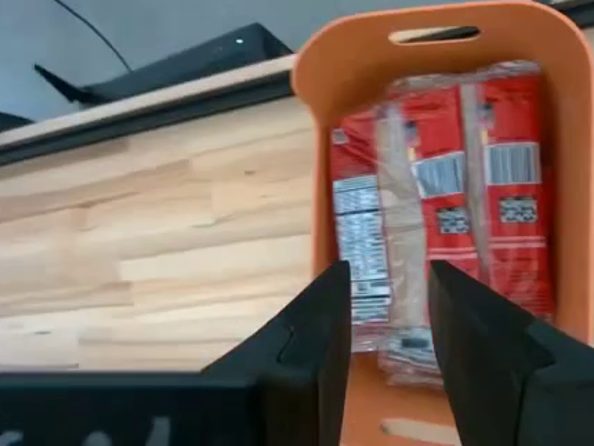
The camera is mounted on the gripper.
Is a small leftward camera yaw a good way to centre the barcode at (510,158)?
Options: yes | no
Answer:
no
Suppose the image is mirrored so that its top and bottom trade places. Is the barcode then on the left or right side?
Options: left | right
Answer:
right
